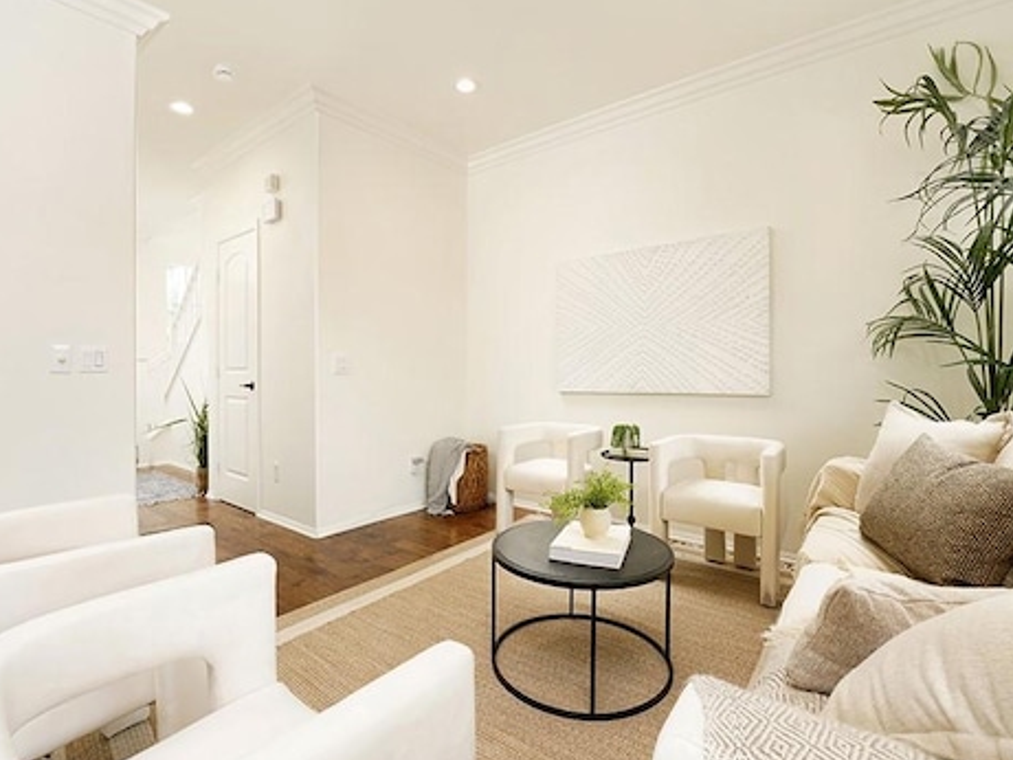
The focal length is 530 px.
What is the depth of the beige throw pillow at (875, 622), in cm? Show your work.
Edges: (814, 693), (1001, 588)
True span ≈ 33.6 cm
Span in the image = √((1001 - 814)² + (693 - 588)²) = 214 px
Distance = focal length × true span / span in the image = 530 × 33.6 / 214 = 83.2 cm
